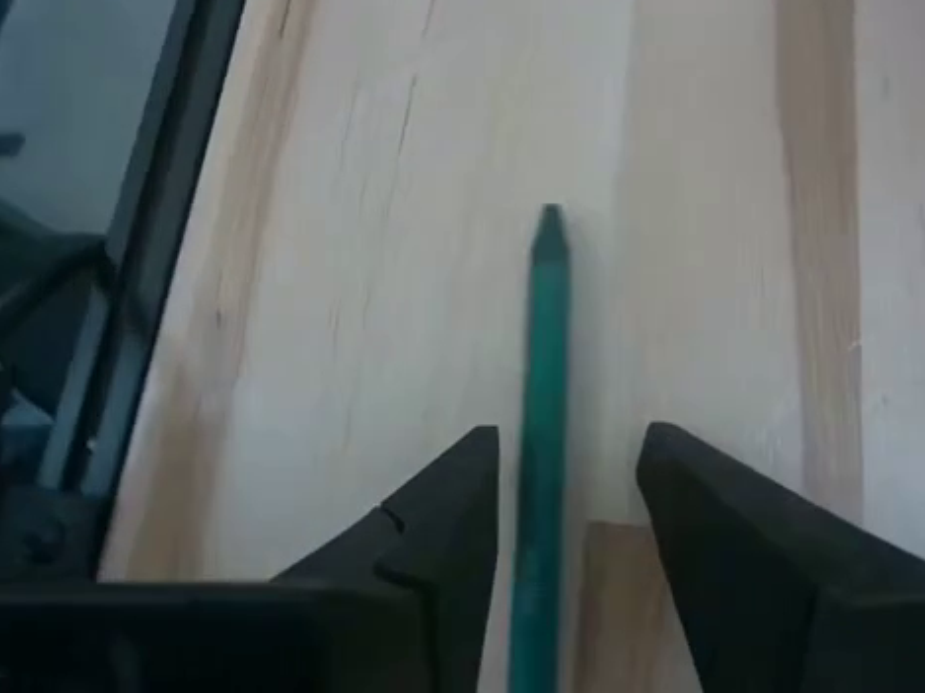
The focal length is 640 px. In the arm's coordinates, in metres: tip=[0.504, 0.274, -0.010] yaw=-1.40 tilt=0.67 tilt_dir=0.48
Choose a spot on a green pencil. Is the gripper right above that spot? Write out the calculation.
Green pencil: at (541, 395)
Going straight down, the gripper lands at: (577, 451)
Error right in the picture ≈ -0.004 m
Error up in the picture ≈ 0.008 m
Picture right, in the arm's axes = (cos(yaw), sin(yaw)) = (cos(-1.40), sin(-1.40)) = (0.170, -0.985)
Picture up, in the arm's axes = (-sin(yaw), cos(yaw)) = (0.985, 0.170)
Move = error right × picture right + error up × picture up = -0.004 × (0.170, -0.985) + 0.008 × (0.985, 0.170) = (0.007, 0.005) m
New position = tip + move = (0.504, 0.274) + (0.007, 0.005) = (0.511, 0.279) m
Length of the move = √(0.007² + 0.005²) = 0.009 m
Lined up (within 0.02 m)? 0.009 < 0.02, so yes
